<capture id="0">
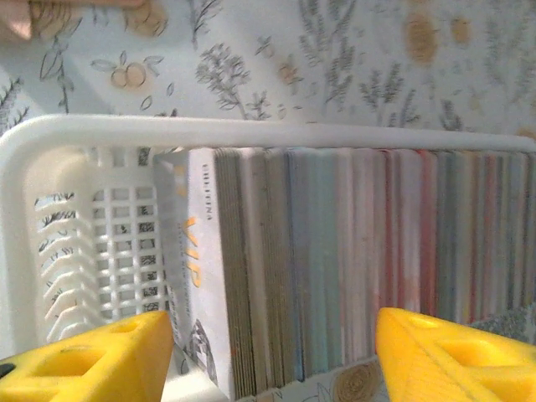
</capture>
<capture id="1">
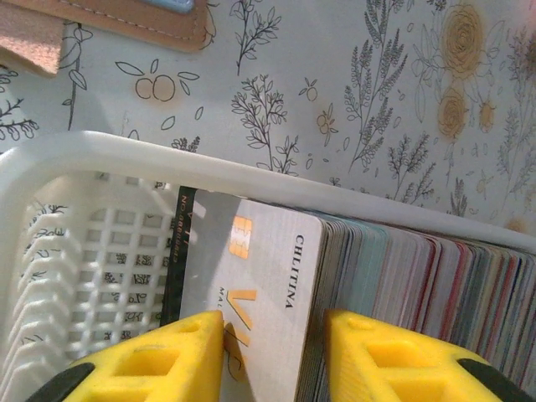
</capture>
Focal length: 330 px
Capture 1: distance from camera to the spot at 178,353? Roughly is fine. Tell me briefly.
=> About 70 mm from the camera.
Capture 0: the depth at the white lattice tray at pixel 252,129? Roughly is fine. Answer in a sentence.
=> The depth is 117 mm.
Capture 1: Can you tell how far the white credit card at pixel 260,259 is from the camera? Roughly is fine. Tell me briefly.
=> About 94 mm.
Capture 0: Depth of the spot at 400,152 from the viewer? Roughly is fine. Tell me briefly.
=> Close to 129 mm.
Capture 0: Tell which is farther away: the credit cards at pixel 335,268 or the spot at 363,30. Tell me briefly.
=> The spot at 363,30.
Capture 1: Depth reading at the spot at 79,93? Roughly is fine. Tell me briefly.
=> Depth: 102 mm.
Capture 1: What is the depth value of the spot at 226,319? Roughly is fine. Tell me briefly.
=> Somewhere near 101 mm.
